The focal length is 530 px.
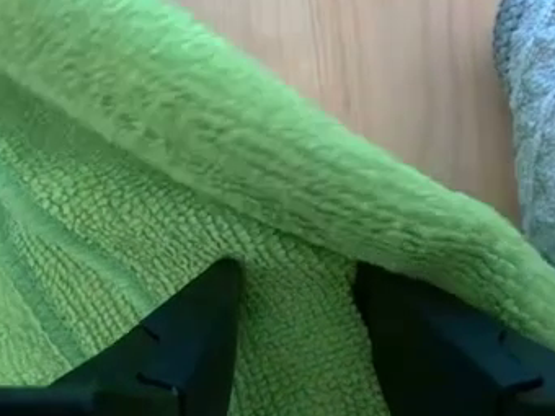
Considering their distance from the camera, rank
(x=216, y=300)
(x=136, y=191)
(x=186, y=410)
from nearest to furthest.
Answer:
(x=186, y=410), (x=216, y=300), (x=136, y=191)

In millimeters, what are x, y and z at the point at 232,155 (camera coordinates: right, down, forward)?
(-8, -10, 97)

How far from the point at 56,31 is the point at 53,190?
0.033 meters

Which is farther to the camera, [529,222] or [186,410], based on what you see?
[529,222]

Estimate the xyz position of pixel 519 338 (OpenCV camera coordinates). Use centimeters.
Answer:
(3.2, 1.8, 7.2)

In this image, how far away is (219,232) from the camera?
10.3 centimetres

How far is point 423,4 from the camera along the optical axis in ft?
0.365

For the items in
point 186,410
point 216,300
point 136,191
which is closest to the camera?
point 186,410

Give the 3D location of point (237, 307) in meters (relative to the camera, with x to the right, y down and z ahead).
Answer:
(-0.007, 0.018, 0.096)

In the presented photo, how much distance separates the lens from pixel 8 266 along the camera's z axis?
0.367 feet

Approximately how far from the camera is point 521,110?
9.3 centimetres

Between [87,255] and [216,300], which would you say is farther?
[87,255]

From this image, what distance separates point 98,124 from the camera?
10.8 centimetres

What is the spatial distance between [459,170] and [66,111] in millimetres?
82

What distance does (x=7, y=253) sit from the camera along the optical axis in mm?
112

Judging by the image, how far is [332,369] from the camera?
9.9cm

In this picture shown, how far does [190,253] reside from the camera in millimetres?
104

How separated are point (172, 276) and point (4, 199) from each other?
4.2 cm

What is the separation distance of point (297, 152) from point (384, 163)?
0.015 m

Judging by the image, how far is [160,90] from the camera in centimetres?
10.0

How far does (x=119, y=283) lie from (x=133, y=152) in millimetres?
27
